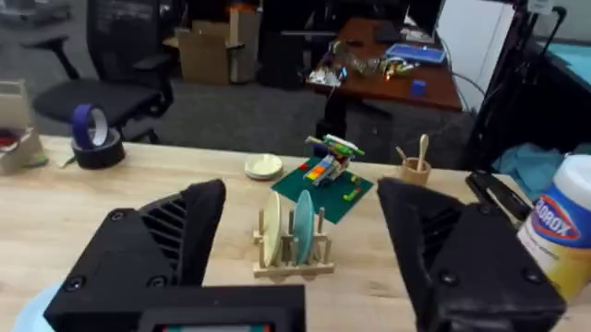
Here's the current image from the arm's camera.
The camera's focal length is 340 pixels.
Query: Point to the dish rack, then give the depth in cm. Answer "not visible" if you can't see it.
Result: column 295, row 268, 52.3 centimeters
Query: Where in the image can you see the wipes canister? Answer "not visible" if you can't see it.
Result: column 554, row 230
